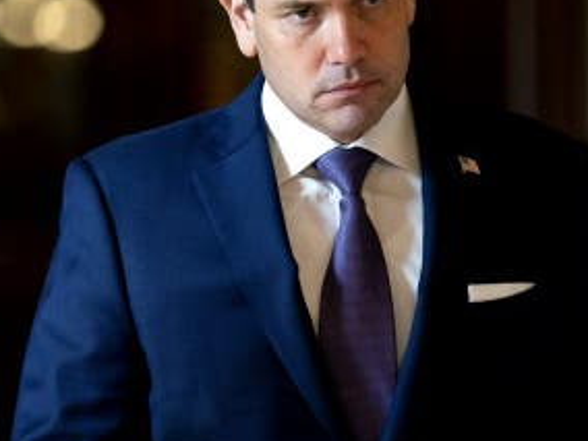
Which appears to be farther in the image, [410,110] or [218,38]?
[218,38]

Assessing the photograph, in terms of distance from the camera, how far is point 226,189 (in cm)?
330

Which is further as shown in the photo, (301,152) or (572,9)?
(572,9)

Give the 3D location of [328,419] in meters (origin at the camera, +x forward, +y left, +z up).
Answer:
(3.13, -0.03, -0.19)

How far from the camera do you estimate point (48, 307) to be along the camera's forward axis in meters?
3.43

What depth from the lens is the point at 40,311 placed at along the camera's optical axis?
3.46m

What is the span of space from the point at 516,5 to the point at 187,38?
1.04 meters

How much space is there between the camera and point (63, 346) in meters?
3.34

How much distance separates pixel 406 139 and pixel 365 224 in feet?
0.50

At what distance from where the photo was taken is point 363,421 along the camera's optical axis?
3209 mm

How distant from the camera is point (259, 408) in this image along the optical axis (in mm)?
3178

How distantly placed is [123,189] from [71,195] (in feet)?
0.31

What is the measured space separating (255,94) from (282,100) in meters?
0.22

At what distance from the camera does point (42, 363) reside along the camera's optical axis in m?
3.39

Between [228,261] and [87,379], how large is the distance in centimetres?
19

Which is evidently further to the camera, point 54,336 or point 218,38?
point 218,38

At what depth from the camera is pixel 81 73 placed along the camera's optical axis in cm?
986

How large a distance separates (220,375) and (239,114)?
14.0 inches

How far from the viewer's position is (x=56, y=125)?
32.3ft

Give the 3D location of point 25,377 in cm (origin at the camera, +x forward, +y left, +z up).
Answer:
(349, 28, -17)

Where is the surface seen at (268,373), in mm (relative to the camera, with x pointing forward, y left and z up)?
(3184, 25, -148)
